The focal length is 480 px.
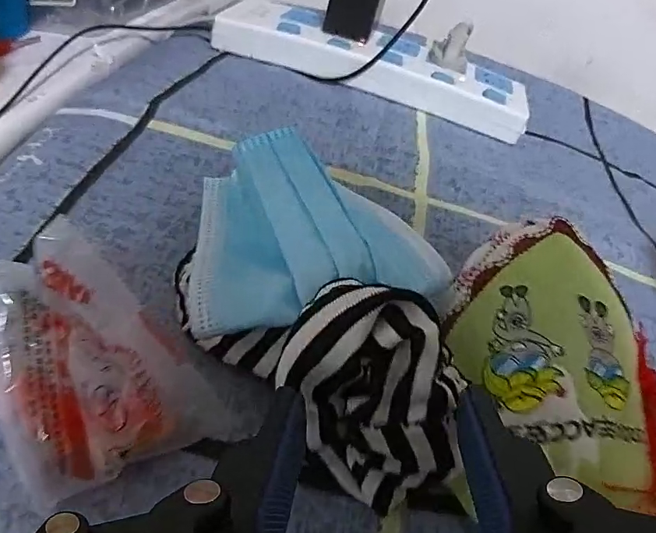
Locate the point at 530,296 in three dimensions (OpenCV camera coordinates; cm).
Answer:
(6.4, 0.9, 14.2)

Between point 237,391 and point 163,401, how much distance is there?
0.040m

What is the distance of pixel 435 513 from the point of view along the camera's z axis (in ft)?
0.456

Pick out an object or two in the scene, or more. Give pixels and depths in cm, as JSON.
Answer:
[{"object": "white power strip", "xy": [372, 74], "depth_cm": 33.4}, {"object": "black-and-white striped cloth", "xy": [372, 393], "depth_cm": 12.0}, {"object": "blue face mask", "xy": [294, 230], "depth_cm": 15.0}]

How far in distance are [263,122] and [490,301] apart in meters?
0.186

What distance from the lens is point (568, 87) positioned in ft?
1.475

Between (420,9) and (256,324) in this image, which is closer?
(256,324)

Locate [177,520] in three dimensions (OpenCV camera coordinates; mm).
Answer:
(-26, 41, 69)

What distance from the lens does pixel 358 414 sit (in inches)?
4.83

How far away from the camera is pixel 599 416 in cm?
12.3

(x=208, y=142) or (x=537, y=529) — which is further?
(x=208, y=142)

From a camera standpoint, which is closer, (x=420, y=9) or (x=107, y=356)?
(x=107, y=356)

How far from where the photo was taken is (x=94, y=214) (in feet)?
0.645

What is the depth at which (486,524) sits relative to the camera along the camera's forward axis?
0.256 ft

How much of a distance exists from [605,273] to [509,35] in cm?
38.3

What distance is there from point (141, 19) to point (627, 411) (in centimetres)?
47.1

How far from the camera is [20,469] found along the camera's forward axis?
0.107 m

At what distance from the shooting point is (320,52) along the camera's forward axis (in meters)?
0.333
